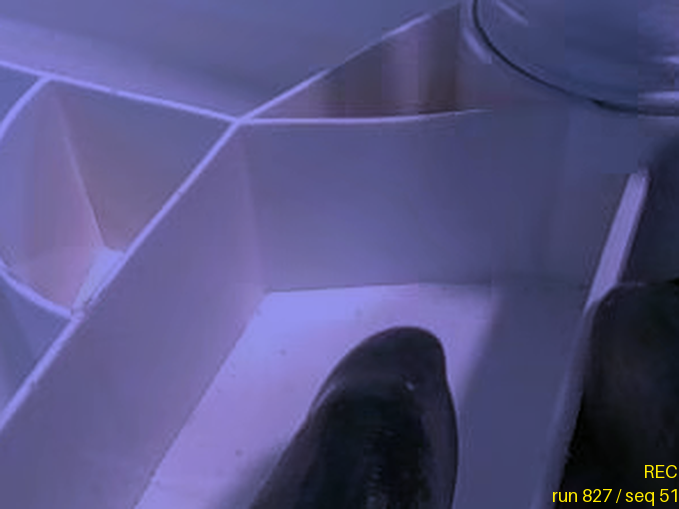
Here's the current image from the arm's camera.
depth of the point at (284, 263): 146 mm
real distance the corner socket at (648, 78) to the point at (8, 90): 98 mm
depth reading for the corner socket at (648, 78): 120 mm
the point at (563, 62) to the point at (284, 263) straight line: 52 mm
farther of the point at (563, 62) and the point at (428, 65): the point at (428, 65)
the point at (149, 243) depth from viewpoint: 118 mm
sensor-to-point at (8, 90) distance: 152 mm
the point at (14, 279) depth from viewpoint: 127 mm
